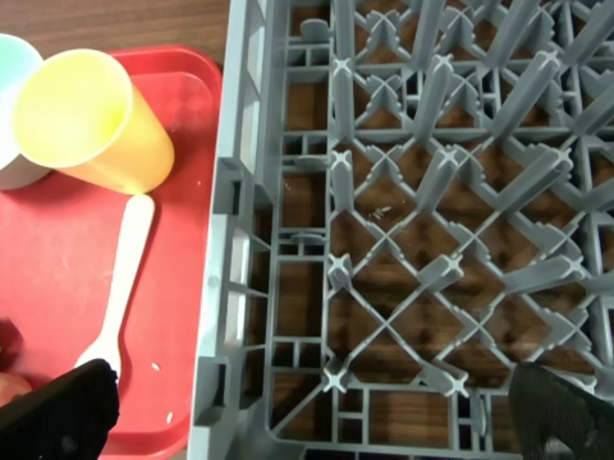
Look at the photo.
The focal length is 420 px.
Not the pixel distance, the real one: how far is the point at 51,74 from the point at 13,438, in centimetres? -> 25.2
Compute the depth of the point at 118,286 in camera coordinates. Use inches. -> 11.7
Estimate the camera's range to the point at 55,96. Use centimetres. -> 26.0
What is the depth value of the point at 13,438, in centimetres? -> 6.4
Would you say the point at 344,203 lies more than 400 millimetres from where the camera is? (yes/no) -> No
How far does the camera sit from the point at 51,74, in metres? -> 0.252
